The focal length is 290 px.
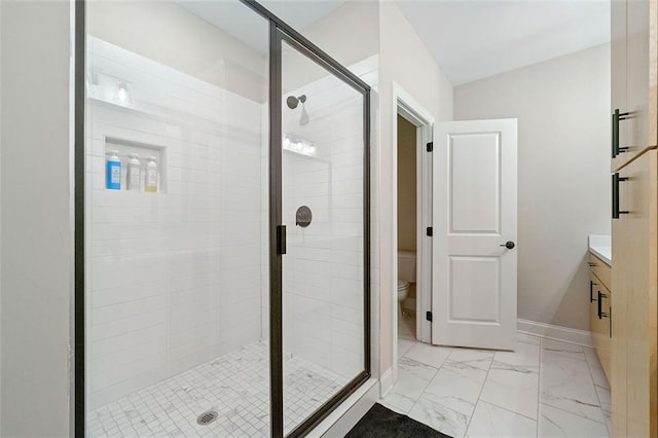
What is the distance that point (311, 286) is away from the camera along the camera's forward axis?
71.0 inches

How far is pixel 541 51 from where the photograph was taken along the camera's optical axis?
8.46ft

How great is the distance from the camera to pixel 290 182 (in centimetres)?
159

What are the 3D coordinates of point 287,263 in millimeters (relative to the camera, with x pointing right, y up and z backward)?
(-223, -240, -1580)

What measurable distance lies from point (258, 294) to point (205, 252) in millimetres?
508

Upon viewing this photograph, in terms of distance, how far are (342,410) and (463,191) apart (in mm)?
1953

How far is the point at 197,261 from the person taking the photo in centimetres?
215

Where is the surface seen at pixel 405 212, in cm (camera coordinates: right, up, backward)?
(93, 8, -357)

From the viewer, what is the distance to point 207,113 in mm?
2164

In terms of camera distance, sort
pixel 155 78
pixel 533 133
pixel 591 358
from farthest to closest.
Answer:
pixel 533 133
pixel 591 358
pixel 155 78

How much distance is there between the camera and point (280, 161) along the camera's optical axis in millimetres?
1413

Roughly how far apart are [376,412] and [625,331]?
1.27 m

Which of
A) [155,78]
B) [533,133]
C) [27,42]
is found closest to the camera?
[27,42]

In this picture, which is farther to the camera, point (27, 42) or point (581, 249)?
point (581, 249)

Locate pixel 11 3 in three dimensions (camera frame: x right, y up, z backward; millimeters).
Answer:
(-367, 249, -341)

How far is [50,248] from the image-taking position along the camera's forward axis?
37 centimetres

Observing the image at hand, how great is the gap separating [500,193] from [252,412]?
2.44m

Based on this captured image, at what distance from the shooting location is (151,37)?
1878 mm

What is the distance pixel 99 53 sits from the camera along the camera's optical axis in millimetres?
1629

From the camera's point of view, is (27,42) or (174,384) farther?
(174,384)

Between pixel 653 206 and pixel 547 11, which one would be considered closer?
pixel 653 206

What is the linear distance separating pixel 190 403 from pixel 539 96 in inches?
147

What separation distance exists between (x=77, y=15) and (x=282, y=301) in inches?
49.1
